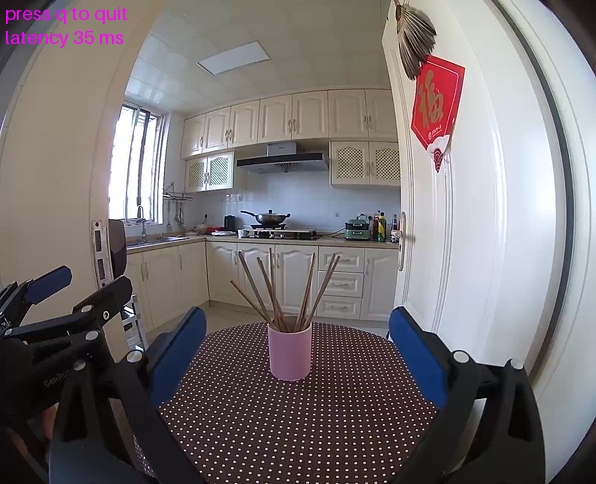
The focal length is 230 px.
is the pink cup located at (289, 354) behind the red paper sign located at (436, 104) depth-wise nope
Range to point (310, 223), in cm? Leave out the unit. 248.1
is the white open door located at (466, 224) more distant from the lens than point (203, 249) nope
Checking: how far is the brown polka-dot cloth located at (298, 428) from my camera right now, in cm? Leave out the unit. 25.4
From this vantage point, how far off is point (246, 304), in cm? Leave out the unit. 225.2
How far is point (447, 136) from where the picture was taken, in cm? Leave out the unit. 46.0
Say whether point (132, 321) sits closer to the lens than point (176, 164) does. yep
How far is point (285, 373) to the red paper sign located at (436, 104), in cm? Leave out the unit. 76.1
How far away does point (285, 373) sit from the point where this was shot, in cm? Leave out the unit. 36.9
